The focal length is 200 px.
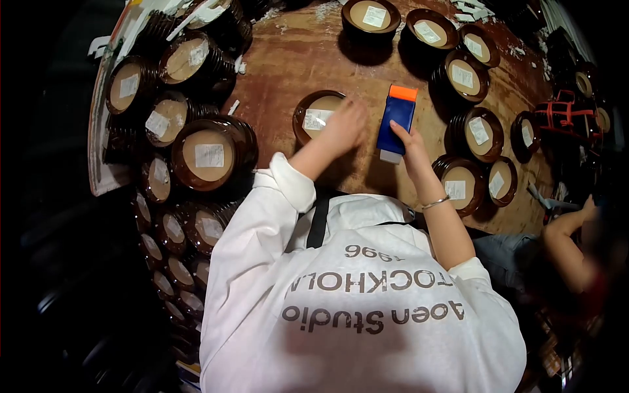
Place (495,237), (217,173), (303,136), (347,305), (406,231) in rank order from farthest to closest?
(495,237), (303,136), (217,173), (406,231), (347,305)

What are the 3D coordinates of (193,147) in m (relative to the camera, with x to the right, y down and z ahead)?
(-0.278, -0.108, 0.350)

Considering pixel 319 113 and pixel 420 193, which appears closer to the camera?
pixel 420 193

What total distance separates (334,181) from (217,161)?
12.52 inches

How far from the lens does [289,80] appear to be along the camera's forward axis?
51.0 cm

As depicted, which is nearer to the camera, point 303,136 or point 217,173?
point 217,173

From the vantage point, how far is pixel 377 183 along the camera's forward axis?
56.2 cm

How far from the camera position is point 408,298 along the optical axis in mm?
180

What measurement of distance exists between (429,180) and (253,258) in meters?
0.30

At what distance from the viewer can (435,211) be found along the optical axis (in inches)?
12.34

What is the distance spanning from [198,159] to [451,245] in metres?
0.52

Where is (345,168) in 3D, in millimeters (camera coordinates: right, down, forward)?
(58, -85, 563)

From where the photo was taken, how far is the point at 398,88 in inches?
13.63

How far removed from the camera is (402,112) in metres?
0.35

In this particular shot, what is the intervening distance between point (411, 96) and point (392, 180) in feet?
0.87

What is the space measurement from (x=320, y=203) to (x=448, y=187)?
33.9 centimetres

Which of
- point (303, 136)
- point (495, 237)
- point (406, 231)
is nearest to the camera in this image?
point (406, 231)

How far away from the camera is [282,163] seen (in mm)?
276

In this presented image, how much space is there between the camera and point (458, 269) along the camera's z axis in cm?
25.8

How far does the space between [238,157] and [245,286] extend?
0.893 feet

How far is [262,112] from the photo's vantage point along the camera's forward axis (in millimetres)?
539

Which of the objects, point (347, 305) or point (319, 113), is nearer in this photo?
point (347, 305)

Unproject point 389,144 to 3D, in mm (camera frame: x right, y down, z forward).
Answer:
(123, -103, 359)
